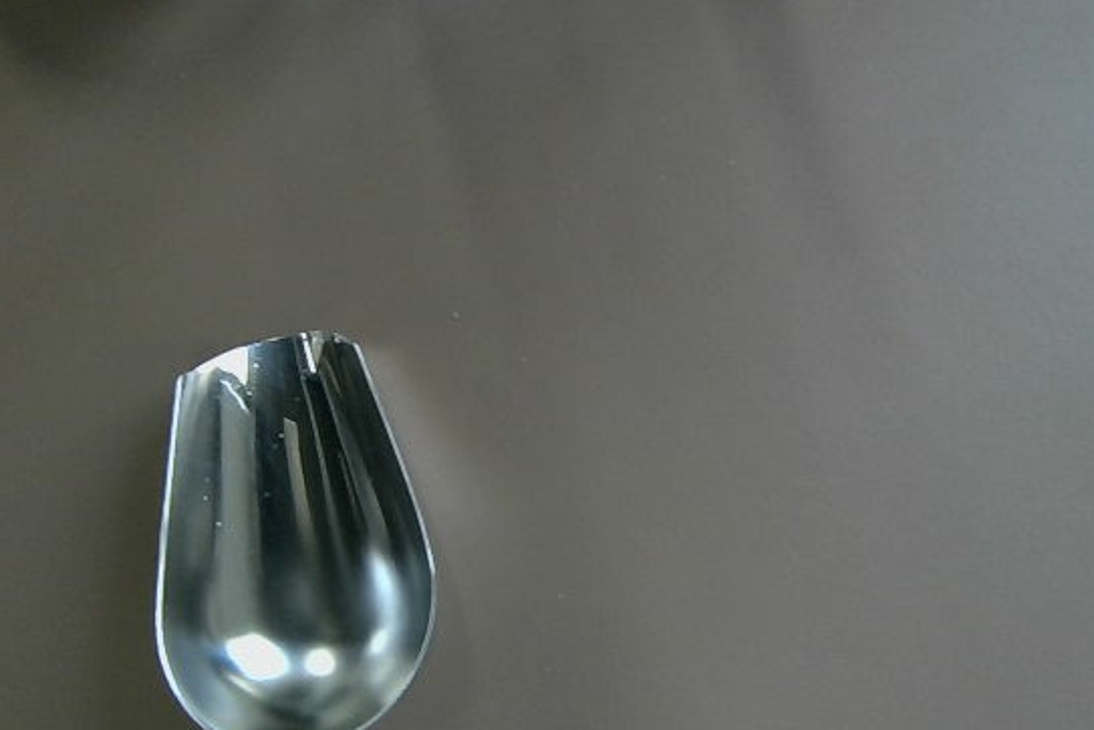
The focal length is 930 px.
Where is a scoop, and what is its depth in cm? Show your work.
Location: (295, 612)
Edges: (157, 576), (435, 597)
Span in the image = √((435 - 157)² + (597 - 576)²) = 279 px
Physical span ≈ 10.1 cm
Depth = focal length · physical span / span in the image = 930 · 10.1 / 279 = 33.7 cm
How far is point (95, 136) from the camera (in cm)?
37.2
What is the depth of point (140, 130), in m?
0.371
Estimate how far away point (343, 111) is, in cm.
36.8
